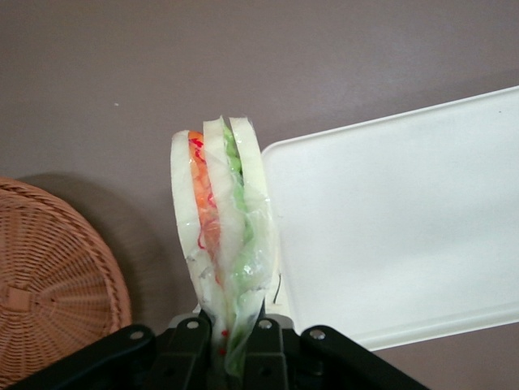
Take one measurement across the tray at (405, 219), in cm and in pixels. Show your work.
Real size ≈ 27.0 cm
Edge pixels: (386, 117), (431, 338)
Apparent size = √((431 - 386)² + (338 - 117)²) = 226 px
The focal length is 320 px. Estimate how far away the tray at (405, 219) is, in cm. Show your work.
Distance from the camera = focal length · real size / apparent size = 320 · 27.0 / 226 = 38.2 cm
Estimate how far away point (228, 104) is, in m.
0.355
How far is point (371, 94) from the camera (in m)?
0.350
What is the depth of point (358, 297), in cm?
37.4
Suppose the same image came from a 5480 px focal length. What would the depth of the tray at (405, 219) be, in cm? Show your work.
Distance from the camera = focal length · real size / apparent size = 5480 · 27.0 / 226 = 654.7 cm
